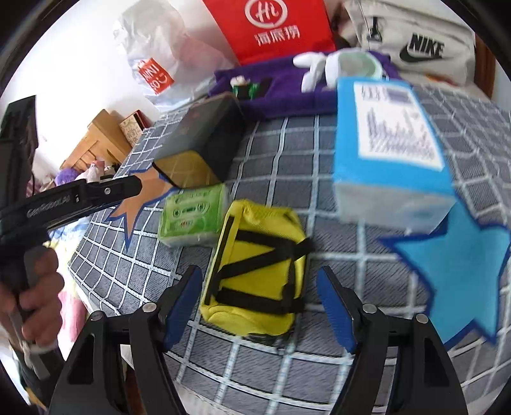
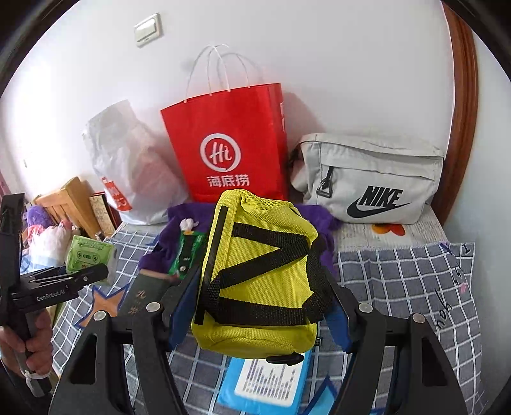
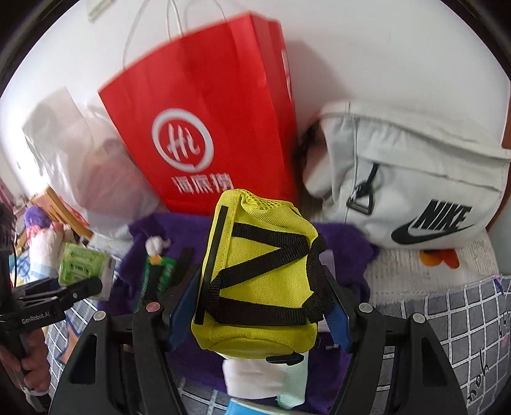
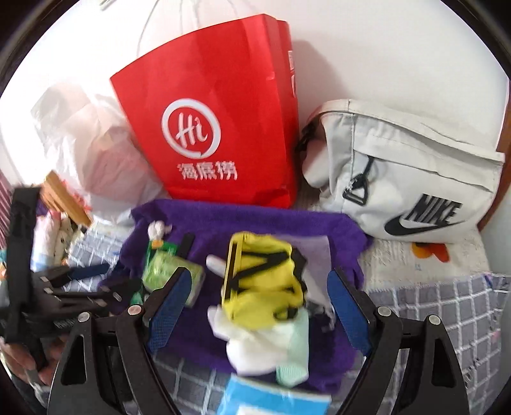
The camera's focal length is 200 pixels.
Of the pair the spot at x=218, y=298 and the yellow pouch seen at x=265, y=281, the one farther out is the spot at x=218, y=298.
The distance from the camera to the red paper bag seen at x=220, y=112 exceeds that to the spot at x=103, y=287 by 6.6 cm.
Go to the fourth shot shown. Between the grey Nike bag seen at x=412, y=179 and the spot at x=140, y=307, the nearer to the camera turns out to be the spot at x=140, y=307.
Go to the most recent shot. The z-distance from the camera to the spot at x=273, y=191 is 26.4 cm.
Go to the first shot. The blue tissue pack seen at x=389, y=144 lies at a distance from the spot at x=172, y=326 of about 16.3 cm.
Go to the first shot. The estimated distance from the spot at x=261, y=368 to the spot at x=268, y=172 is 18.7 cm.
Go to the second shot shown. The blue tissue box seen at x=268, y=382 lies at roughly 15.5 cm from the camera.
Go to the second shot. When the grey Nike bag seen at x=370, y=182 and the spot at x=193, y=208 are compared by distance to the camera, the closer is the grey Nike bag seen at x=370, y=182.
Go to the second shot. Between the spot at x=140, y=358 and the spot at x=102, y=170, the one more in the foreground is the spot at x=140, y=358.
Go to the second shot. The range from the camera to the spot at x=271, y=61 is 32.6 cm.
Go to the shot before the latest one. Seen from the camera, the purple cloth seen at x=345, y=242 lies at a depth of 21.5 cm.
